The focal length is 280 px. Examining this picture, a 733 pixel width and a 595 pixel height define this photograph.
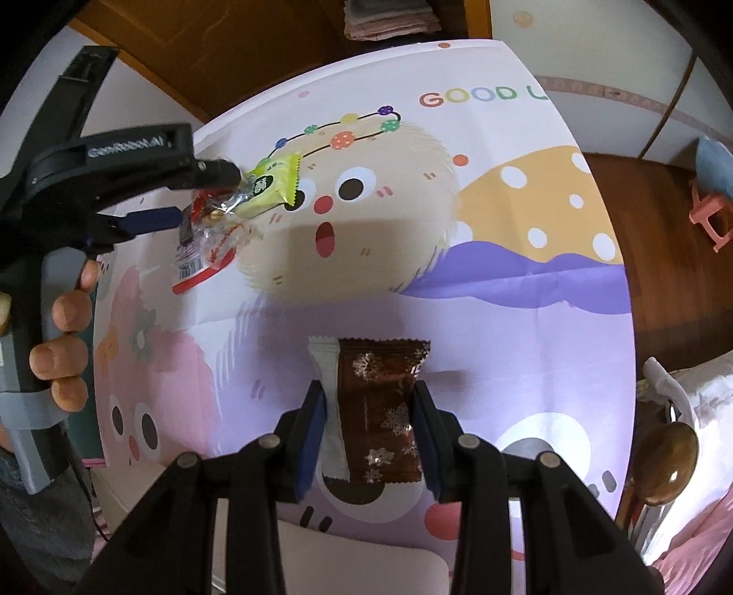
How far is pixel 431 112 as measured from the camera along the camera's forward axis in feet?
0.545

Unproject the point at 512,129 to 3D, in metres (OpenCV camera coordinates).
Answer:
(0.102, -0.131, 0.146)

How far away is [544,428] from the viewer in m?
0.121

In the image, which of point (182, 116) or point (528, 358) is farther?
point (182, 116)

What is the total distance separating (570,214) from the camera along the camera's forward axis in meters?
0.129

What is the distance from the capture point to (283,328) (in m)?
0.176

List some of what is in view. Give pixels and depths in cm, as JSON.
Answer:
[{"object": "brown snowflake-print packet", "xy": [382, 412], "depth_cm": 11.3}, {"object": "white packet", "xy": [332, 403], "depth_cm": 11.4}]

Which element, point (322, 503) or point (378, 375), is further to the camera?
point (322, 503)

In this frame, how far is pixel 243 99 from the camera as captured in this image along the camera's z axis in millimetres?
1005

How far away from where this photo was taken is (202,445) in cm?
18.9

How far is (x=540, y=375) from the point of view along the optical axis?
126 millimetres

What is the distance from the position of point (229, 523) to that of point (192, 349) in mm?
200

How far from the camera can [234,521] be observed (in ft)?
0.142

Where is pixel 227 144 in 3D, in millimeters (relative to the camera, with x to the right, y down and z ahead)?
(-153, -186, 235)

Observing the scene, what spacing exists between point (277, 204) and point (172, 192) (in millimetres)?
196

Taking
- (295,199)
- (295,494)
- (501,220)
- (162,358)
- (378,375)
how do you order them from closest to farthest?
(295,494)
(378,375)
(501,220)
(295,199)
(162,358)

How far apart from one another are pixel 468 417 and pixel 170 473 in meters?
0.136

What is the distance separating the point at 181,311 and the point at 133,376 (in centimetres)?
13.3
